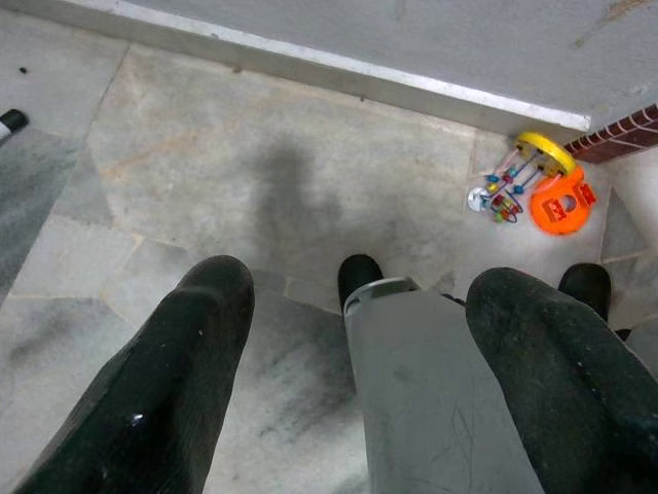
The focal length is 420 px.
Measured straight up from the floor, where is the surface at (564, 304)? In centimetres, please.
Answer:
56.5 cm.
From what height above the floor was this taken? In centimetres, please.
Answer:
64.0 cm.
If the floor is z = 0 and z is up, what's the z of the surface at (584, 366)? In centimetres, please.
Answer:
57.7 cm.
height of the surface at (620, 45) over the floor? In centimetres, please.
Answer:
25.4 cm.
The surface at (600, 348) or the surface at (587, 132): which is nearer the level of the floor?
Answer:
The surface at (587, 132).
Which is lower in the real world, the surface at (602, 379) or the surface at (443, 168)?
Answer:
The surface at (443, 168).
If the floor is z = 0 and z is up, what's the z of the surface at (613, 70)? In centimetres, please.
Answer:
21.3 cm.
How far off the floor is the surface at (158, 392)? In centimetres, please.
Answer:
58.4 cm.
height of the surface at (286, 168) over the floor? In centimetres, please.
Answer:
0.0 cm.
